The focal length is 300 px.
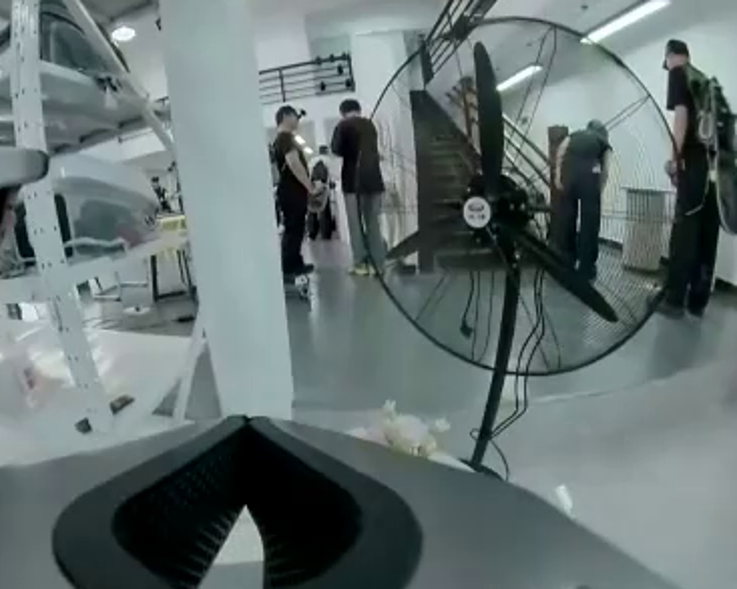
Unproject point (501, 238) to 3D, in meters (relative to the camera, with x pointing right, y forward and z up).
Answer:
(0.305, 0.708, 0.122)

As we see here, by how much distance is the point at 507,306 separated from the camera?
0.811 m

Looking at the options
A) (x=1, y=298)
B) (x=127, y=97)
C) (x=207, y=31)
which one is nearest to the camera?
(x=1, y=298)

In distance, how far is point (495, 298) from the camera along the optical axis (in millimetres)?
834

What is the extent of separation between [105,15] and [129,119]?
42.8cm

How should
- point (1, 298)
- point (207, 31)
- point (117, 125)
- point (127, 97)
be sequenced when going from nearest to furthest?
point (1, 298) < point (127, 97) < point (207, 31) < point (117, 125)

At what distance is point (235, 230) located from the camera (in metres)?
0.770

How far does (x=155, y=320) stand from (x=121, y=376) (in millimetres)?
1437

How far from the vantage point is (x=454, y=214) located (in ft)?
2.391

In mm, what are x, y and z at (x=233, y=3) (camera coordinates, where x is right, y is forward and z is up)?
(-297, 571, 812)

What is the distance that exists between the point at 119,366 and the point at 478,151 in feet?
4.096

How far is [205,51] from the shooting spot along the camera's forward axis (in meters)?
0.586

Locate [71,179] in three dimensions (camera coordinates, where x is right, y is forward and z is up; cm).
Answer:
(-58.2, 38.9, 23.7)

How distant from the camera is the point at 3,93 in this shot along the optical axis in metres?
0.213

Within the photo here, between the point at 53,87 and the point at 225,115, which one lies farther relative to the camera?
the point at 225,115

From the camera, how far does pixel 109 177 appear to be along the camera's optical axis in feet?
1.574

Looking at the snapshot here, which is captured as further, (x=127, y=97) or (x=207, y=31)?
(x=207, y=31)

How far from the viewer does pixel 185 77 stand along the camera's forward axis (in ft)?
1.946

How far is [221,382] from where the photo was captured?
920 mm

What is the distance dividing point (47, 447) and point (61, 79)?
0.865 m

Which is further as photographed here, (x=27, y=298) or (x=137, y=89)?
(x=137, y=89)

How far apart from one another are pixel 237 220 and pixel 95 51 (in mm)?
575

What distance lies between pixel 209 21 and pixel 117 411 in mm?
1136
